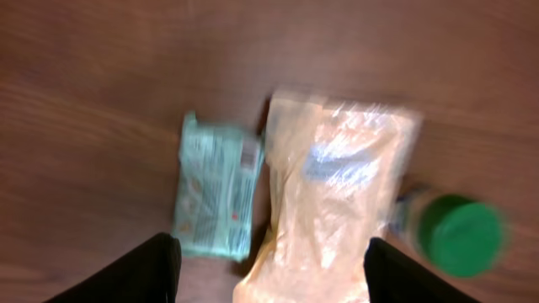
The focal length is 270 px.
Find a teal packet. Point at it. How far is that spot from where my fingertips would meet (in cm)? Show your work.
Where the fingertips would meet: at (268, 249), depth ≈ 9.5 cm
Teal packet: at (221, 154), depth ≈ 24.2 cm
Forward = object depth − fingertip depth = 24.2 − 9.5 = 14.7 cm
Right of the fingertips ≈ -4.2 cm
Down from the fingertips ≈ -3.2 cm
Straight-line distance = √(forward² + right² + down²) = √(14.7² + (-4.2)² + (-3.2)²) = 15.6 cm
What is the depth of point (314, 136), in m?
0.247
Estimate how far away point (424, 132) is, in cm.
29.4
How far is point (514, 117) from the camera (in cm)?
30.9
